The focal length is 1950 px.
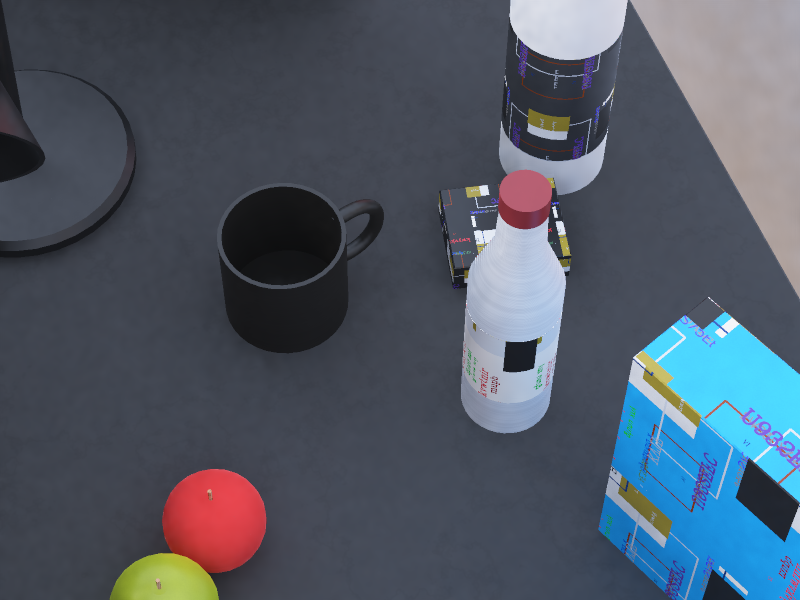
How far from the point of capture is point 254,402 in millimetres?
1301

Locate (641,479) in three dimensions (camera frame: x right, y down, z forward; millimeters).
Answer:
(143, 106, 1155)

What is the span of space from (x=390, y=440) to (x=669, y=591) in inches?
8.17

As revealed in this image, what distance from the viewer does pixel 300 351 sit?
1.322 m

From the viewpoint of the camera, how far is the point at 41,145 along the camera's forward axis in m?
1.394

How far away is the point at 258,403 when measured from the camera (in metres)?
1.300

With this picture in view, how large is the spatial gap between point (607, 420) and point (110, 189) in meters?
0.385

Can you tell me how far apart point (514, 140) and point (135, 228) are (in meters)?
0.275

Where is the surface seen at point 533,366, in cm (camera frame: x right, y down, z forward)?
(8.4, 4.2, 122.2)

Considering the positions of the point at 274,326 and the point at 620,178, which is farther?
the point at 620,178

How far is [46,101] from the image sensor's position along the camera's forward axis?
141.6cm

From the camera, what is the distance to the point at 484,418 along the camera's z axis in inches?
50.42

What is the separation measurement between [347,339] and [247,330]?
6.9cm

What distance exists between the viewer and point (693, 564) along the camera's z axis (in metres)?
1.168

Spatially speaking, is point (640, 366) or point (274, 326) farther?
point (274, 326)

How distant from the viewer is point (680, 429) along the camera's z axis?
1.078m

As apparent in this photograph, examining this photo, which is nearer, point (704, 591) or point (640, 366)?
point (640, 366)
